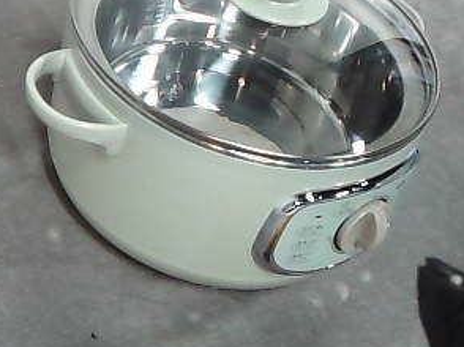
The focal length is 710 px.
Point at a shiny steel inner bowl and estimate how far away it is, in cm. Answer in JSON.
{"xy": [246, 84], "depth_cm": 56.2}
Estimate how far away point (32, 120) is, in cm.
54.9
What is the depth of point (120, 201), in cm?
42.2
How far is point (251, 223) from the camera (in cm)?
40.0
